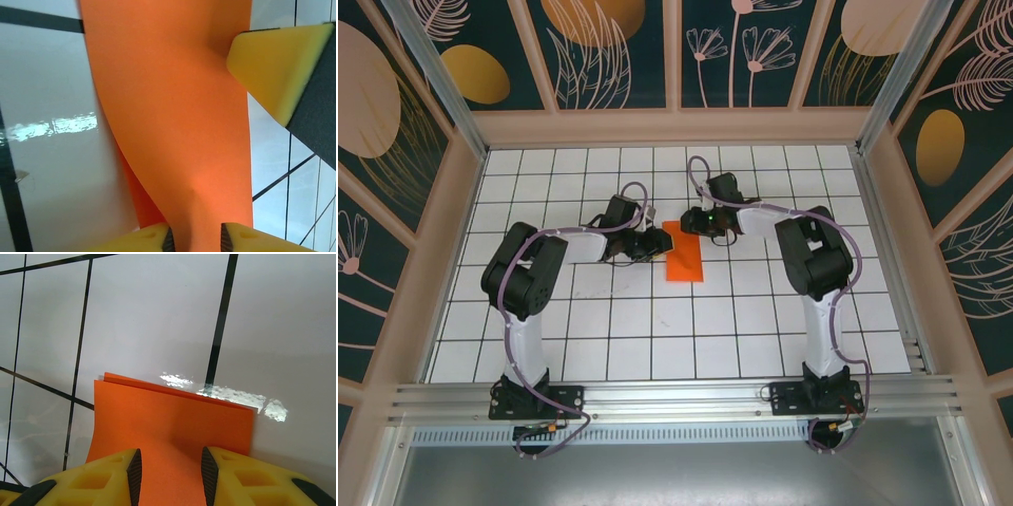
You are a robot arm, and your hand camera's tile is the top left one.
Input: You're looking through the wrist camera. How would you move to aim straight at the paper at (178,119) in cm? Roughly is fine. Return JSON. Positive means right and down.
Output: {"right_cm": -1, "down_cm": -3}
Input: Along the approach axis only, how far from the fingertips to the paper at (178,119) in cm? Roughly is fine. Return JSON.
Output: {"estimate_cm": 3}
